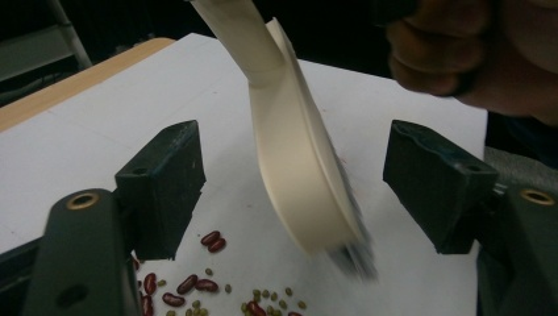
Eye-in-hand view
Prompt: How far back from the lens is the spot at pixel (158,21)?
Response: 153.6cm

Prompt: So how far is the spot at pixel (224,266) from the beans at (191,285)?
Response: 2.6cm

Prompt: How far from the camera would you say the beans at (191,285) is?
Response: 20.5cm

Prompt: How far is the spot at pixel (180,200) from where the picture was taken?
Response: 8.8cm

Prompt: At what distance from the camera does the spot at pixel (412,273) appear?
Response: 21.4cm

